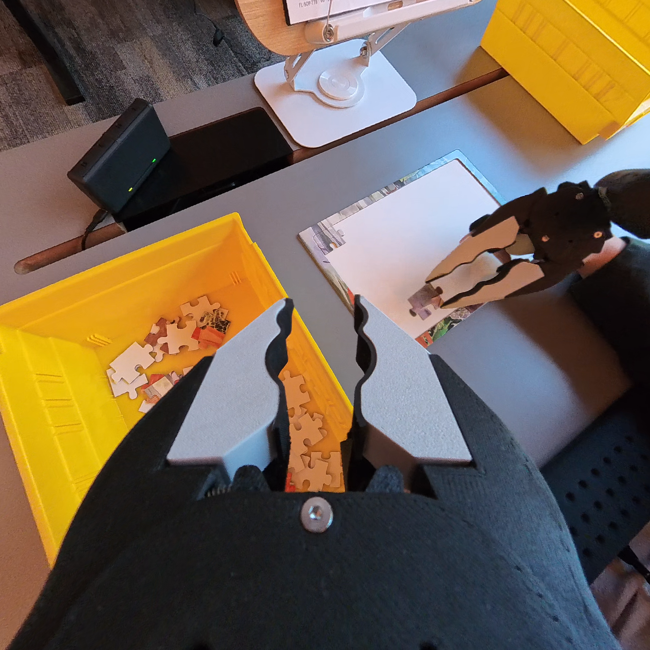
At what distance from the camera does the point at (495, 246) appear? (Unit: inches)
Close to 11.2 in.
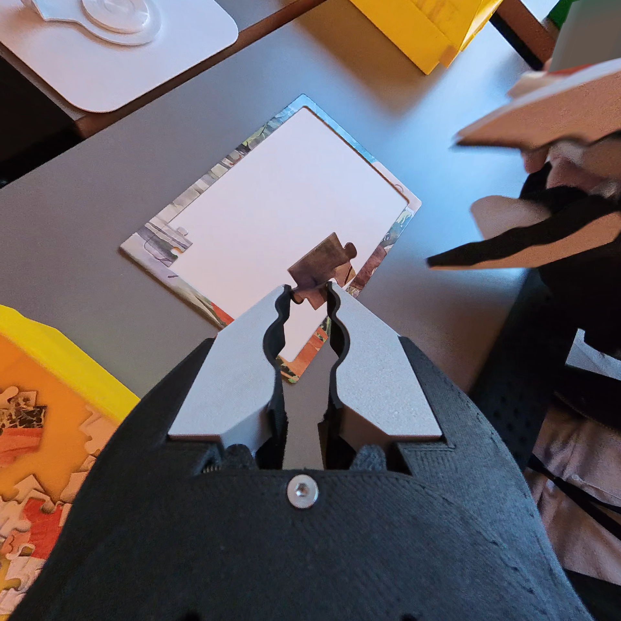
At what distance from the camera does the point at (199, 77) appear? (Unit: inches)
Close to 12.0 in.
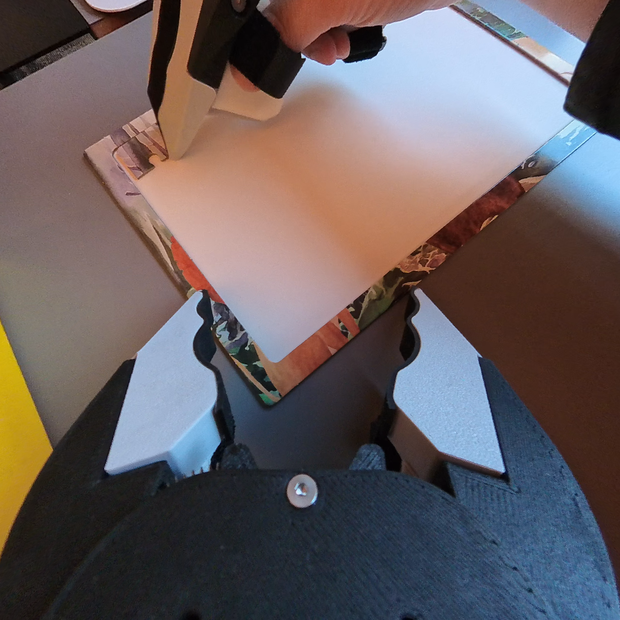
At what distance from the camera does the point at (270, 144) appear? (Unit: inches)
Close to 7.0 in.
